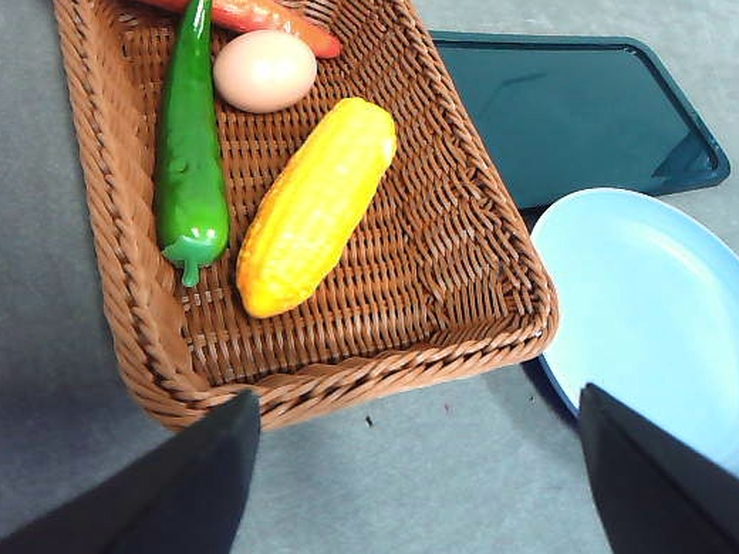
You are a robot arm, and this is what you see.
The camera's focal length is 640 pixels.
The brown wicker basket at pixel (437, 294) closer than 20 inches to the fingertips?
A: Yes B: No
A
How far does the TCP still need to travel forward to reach the level of the green pepper at pixel (191, 199)?
A: 7.0 inches B: 12.6 inches
A
Between the corn at pixel (304, 223) and the plate at pixel (671, 326), which lies closer to the gripper fingers?
A: the plate B: the corn
B
What is the lateral distance, with direction, from the gripper tips to the green pepper at pixel (191, 199)?
A: left 4.2 inches B: right 4.2 inches
A
